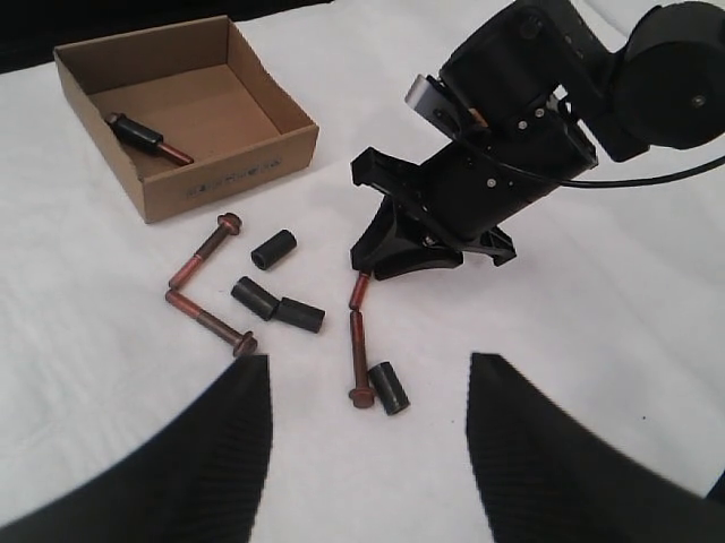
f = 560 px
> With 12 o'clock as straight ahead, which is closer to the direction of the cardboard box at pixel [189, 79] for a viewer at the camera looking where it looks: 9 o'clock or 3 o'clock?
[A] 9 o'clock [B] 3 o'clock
[A]
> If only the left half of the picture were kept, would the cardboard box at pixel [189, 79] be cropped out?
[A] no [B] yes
[A]
